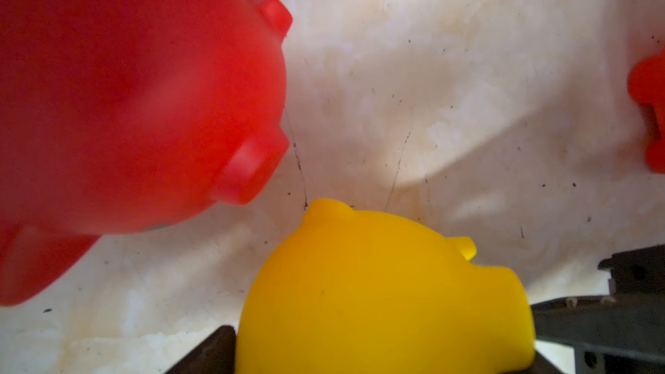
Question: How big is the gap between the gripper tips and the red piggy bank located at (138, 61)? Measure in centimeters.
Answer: 9.9

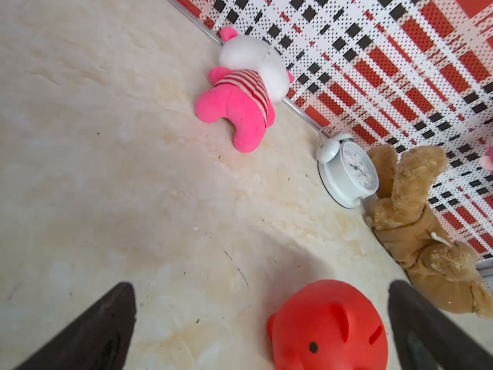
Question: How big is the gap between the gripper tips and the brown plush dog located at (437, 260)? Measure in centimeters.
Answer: 43.9

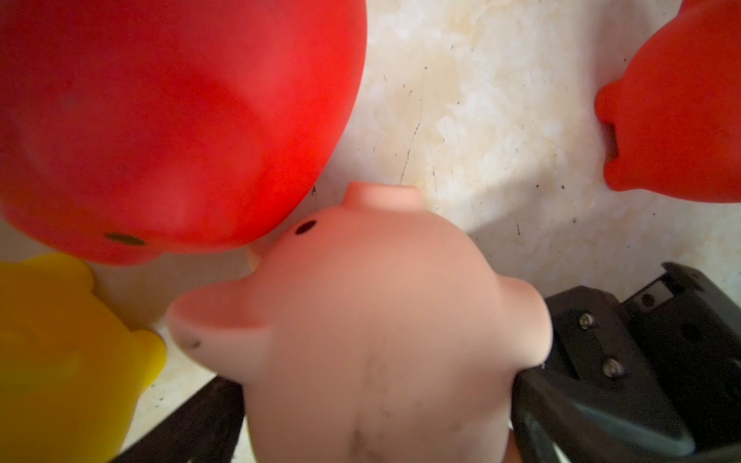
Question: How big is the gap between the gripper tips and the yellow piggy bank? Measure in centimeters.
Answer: 9.3

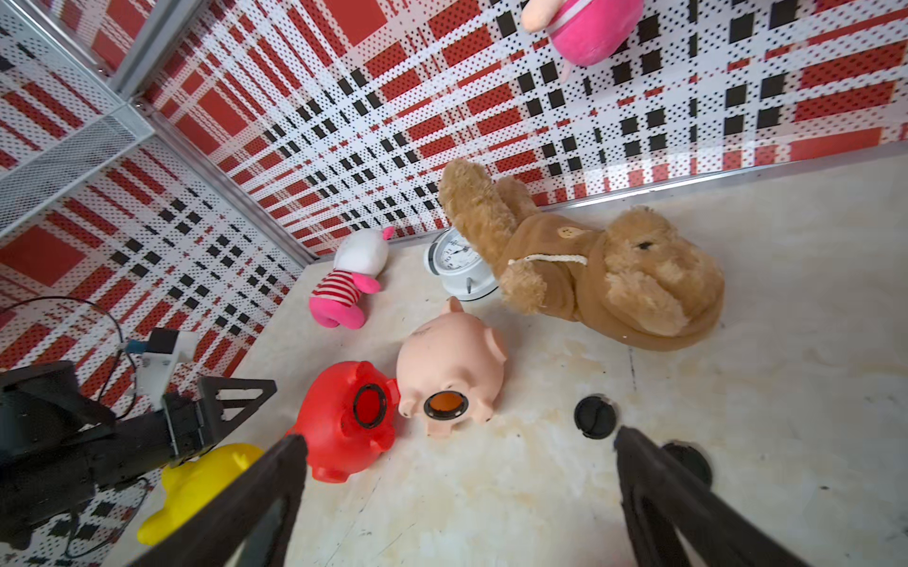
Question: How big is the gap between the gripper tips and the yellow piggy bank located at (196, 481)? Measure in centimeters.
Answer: 41.5

